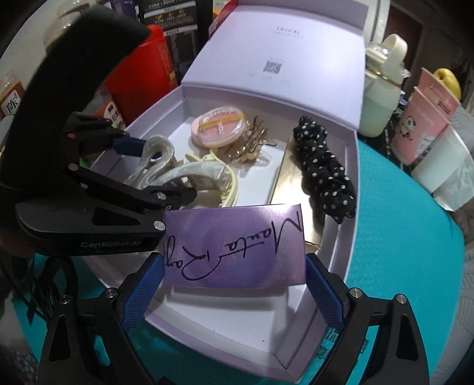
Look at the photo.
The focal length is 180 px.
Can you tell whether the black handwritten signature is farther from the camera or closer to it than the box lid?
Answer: Closer
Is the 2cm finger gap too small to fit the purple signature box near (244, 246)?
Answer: Yes
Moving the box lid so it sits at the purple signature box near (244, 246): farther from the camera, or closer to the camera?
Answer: Closer
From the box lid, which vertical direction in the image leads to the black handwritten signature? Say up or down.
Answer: Down
